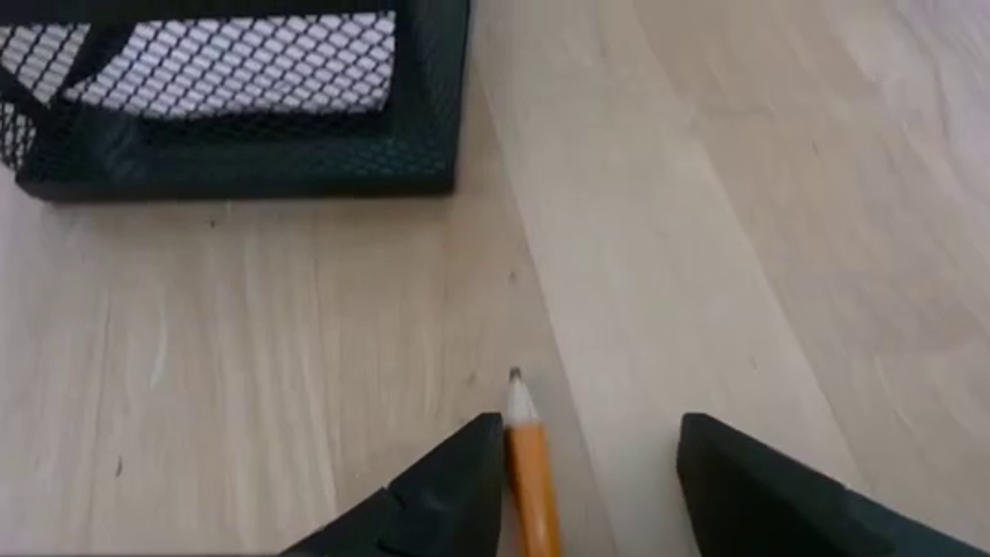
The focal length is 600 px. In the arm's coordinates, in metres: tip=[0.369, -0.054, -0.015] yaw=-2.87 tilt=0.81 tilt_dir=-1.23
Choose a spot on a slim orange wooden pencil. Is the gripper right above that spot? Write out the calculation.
Slim orange wooden pencil: at (535, 498)
Where the gripper would land: (591, 435)
Gap right in the image ≈ -0.009 m
Gap up in the image ≈ -0.014 m
Image right, in the arm's axes = (cos(yaw), sin(yaw)) = (cos(-2.87), sin(-2.87)) = (-0.963, -0.268)
Image up, in the arm's axes = (-sin(yaw), cos(yaw)) = (0.268, -0.963)
Move = gap right × image right + gap up × image up = -0.009 × (-0.963, -0.268) + (-0.014) × (0.268, -0.963) = (0.005, 0.016) m
New position = tip + move = (0.369, -0.054) + (0.005, 0.016) = (0.374, -0.038) m
Length of the move = √(0.005² + 0.016²) = 0.017 m
Lined up (within 0.02 m)? 0.017 < 0.02, so yes
